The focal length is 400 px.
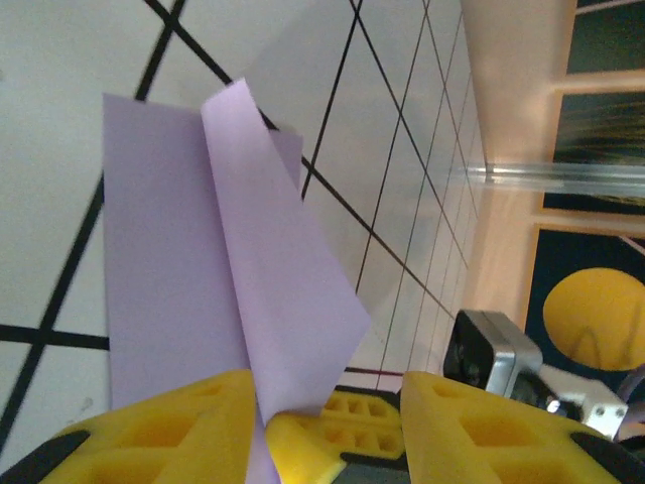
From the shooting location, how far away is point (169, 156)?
0.431ft

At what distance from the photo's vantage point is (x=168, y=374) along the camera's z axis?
0.471 ft

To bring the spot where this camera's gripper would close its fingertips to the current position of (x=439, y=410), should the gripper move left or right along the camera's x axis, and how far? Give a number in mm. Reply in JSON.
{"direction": "right", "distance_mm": 20}

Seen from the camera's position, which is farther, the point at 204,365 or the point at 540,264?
the point at 540,264

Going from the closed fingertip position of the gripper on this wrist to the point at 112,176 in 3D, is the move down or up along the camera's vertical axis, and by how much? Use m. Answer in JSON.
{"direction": "up", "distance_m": 0.054}

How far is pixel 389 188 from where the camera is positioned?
0.316m

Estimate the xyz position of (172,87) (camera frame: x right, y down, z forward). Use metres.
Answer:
(-0.048, -0.051, 0.129)

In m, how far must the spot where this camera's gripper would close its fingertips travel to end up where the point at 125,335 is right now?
0.071

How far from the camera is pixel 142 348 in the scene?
13.2cm

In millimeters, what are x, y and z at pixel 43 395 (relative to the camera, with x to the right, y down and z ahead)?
(-75, 41, 106)

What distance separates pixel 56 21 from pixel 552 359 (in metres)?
0.814

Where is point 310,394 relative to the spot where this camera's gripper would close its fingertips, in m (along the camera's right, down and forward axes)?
(-0.006, 0.032, 0.083)

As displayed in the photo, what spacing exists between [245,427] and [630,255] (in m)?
0.844

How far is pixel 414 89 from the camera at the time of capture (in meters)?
0.338

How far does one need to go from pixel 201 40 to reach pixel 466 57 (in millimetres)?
453

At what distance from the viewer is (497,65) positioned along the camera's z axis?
1.799 feet

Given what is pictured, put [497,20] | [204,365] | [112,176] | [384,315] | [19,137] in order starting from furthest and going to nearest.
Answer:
[497,20] > [384,315] > [204,365] > [112,176] > [19,137]

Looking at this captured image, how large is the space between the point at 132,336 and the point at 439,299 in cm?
48.7

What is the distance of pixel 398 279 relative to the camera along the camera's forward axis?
0.371 metres

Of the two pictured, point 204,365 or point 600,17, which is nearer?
point 204,365

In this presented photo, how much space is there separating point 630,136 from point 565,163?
12.2 centimetres

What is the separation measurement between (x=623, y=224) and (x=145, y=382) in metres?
0.857

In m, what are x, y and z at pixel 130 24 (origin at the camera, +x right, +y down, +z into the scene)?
(-0.055, -0.063, 0.113)

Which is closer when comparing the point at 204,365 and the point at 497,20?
the point at 204,365

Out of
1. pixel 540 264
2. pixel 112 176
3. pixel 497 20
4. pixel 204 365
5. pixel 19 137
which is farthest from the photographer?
pixel 540 264

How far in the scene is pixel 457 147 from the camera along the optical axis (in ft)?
1.690

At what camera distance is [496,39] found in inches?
19.99
